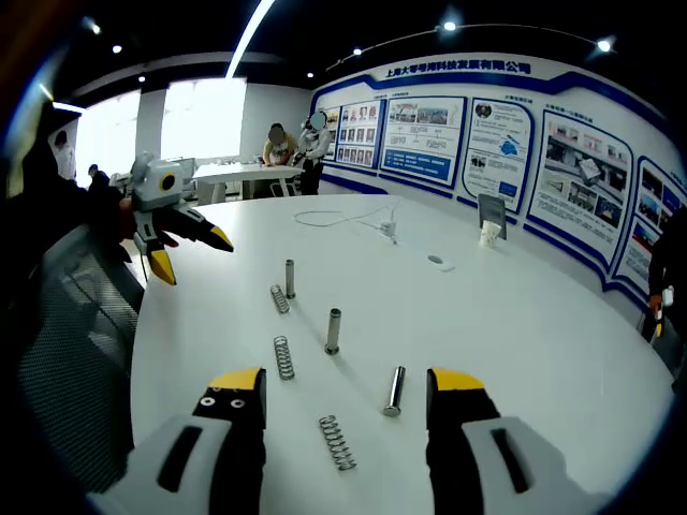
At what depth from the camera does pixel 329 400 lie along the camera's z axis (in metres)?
0.187

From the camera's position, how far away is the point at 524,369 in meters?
0.221

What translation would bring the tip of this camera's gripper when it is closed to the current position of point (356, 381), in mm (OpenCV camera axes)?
(5, 59, 86)

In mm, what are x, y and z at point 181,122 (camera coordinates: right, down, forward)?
(-3160, -2698, 2778)

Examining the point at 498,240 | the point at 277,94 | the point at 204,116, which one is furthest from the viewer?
the point at 277,94

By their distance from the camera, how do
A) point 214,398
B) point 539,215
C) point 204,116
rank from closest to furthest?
1. point 214,398
2. point 539,215
3. point 204,116

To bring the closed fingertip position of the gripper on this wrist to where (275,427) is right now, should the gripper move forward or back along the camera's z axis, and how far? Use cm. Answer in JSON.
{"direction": "forward", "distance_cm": 2.7}

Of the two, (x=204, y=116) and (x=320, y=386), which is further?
(x=204, y=116)

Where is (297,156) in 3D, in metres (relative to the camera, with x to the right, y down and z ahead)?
(-0.604, -1.309, 2.465)

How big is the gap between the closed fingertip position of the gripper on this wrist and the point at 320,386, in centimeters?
10.1

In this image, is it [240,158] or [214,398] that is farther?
[240,158]

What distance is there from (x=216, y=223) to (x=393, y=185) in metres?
2.637

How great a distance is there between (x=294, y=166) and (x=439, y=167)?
1.693 meters

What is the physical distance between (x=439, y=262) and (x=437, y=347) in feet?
0.933

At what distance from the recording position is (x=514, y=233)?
5.443 ft

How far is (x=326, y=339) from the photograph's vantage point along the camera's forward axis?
0.261 meters

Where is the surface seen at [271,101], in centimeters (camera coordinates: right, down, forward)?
(-161.4, -342.5, 364.0)

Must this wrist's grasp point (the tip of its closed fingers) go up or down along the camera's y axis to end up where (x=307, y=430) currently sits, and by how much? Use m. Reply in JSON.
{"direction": "down", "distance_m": 0.083}

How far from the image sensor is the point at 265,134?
3.949 metres

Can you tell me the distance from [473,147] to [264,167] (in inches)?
89.34

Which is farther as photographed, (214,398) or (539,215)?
(539,215)

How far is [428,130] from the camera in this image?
2.136m

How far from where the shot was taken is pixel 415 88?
2.055m

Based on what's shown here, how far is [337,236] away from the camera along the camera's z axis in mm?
569

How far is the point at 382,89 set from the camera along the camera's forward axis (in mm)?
2482

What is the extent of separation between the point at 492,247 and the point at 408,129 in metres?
2.335

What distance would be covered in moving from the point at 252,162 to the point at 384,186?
2209mm
